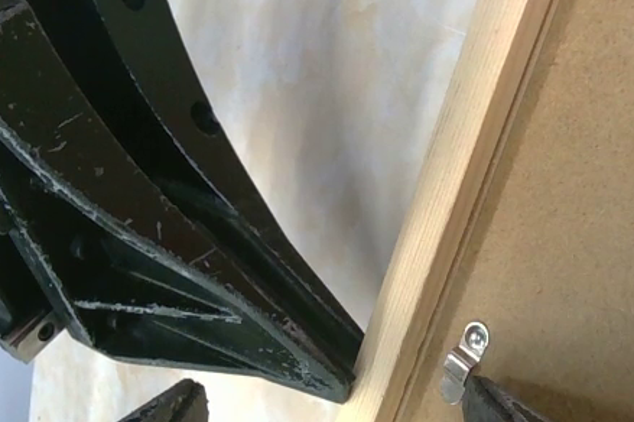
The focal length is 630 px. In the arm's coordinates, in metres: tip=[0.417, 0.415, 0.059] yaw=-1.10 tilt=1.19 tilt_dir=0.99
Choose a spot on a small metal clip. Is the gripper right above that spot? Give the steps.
Small metal clip: at (465, 357)
Going straight down, the gripper lands at: (425, 386)
Error right in the image ≈ 0.011 m
Error up in the image ≈ 0.008 m
Image right, in the arm's axes = (cos(yaw), sin(yaw)) = (cos(-1.10), sin(-1.10)) = (0.454, -0.891)
Image up, in the arm's axes = (-sin(yaw), cos(yaw)) = (0.891, 0.454)
Move = error right * image right + error up * image up = 0.011 * (0.454, -0.891) + 0.008 * (0.891, 0.454) = (0.012, -0.006) m
Goal = tip + move = (0.417, 0.415) + (0.012, -0.006) = (0.429, 0.409) m
Distance to move = sqrt(0.012^2 + (-0.006)^2) = 0.013 m
Lined up (within 0.02 m)? 0.013 < 0.02, so yes
